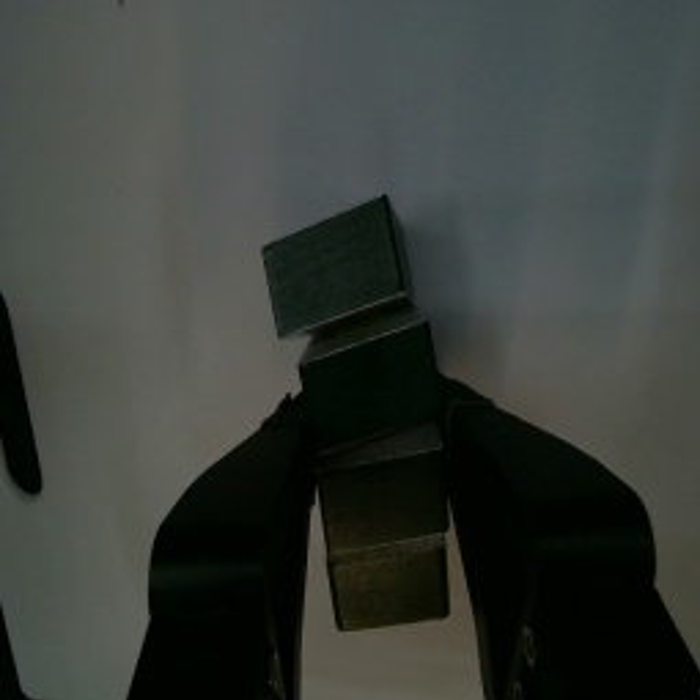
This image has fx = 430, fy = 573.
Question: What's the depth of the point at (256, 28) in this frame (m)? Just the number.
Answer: 0.150

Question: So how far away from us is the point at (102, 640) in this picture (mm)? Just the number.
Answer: 222

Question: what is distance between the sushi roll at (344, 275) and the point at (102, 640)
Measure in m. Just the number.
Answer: 0.212

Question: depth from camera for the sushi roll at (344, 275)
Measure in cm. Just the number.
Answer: 11.1

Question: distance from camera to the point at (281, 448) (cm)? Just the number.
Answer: 9.9

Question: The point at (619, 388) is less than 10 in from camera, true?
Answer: Yep

